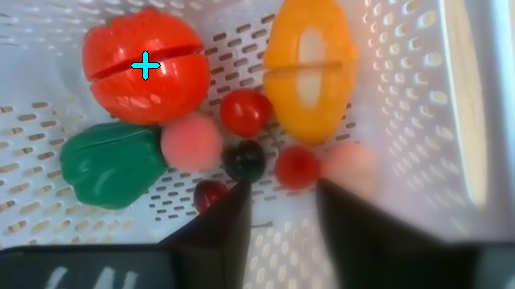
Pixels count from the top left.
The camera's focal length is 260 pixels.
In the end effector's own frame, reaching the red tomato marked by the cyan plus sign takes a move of 2 inches left, 2 inches up and 1 inch forward.
